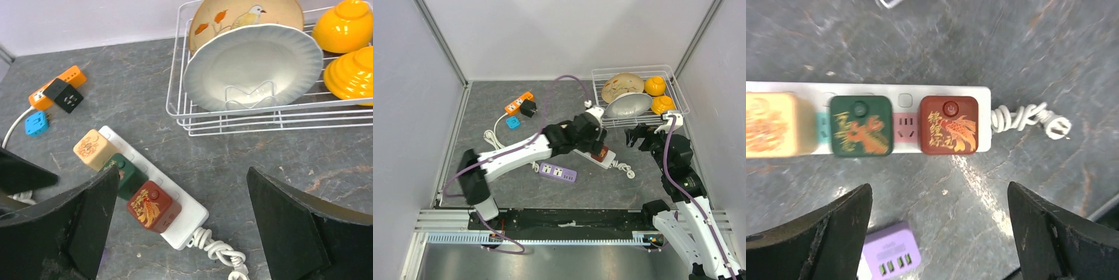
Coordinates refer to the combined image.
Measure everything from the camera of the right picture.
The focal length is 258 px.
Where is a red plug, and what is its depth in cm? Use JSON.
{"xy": [949, 124], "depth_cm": 24.4}
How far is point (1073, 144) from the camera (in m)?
0.364
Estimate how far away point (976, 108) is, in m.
0.249
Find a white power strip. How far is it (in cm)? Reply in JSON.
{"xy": [939, 90], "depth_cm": 30.0}
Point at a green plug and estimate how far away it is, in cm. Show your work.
Pixel: (861, 124)
Endpoints: (830, 126), (892, 126)
Span in pixels = 892 − 830 = 62 px
Physical span ≈ 5.4 cm
Depth = focal length × physical span / span in pixels = 258 × 5.4 / 62 = 22.5 cm
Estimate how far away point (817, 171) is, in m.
0.312
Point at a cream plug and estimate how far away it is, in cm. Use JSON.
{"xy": [762, 124], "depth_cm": 21.9}
